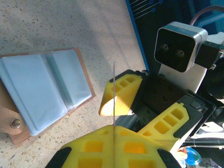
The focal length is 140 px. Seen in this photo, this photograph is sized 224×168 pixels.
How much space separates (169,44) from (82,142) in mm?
130

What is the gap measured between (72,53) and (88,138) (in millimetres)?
201

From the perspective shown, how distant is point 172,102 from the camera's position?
0.533 feet

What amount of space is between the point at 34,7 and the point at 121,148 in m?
0.249

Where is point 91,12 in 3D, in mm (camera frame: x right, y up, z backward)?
(-53, 184, -350)

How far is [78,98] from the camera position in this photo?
0.233 meters

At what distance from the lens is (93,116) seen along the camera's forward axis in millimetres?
275

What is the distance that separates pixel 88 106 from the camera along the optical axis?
26.8 cm

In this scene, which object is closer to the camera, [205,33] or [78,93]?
[205,33]

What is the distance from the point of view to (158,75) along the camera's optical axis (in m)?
0.173

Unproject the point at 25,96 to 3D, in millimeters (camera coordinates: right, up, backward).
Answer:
(-103, -15, -161)

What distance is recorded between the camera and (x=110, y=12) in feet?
1.469

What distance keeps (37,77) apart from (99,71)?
160mm

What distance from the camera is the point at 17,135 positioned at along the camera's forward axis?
0.153 m

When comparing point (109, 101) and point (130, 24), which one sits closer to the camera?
point (109, 101)

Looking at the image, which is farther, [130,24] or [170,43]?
[130,24]

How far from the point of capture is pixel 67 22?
0.268 meters
